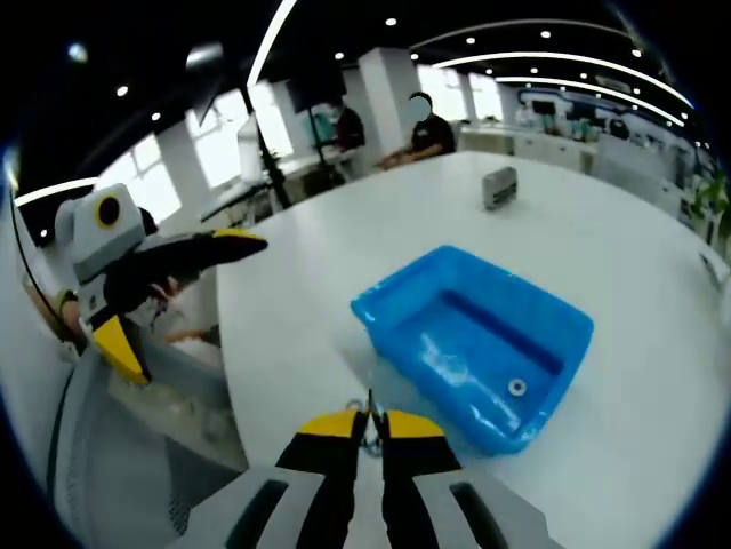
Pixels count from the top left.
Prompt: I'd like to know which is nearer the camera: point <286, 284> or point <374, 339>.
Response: Point <374, 339>.

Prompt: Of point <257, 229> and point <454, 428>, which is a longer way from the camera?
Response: Point <257, 229>.

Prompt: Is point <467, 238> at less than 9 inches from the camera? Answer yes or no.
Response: No.

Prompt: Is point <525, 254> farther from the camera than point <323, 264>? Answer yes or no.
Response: No.

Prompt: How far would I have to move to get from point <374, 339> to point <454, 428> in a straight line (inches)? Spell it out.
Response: Four inches.

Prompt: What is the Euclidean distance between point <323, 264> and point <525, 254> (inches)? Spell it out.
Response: Twelve inches.

